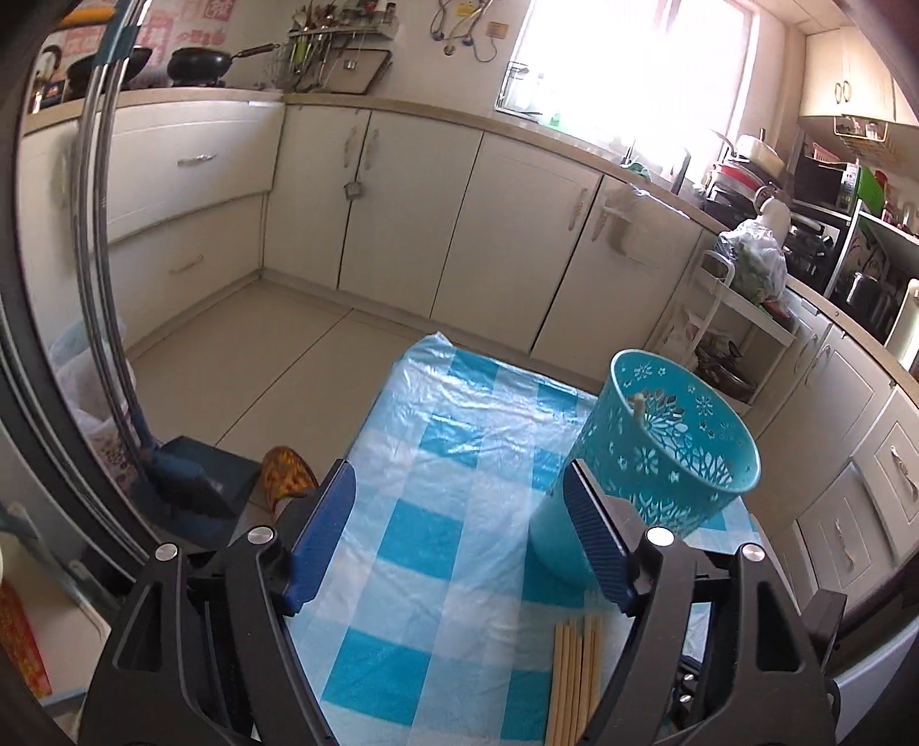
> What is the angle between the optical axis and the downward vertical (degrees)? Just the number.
54
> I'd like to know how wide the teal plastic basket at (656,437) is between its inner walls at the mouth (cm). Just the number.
12.5
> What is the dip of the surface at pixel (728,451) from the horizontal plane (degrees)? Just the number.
86
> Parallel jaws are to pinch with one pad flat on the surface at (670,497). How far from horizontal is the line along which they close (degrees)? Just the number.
5
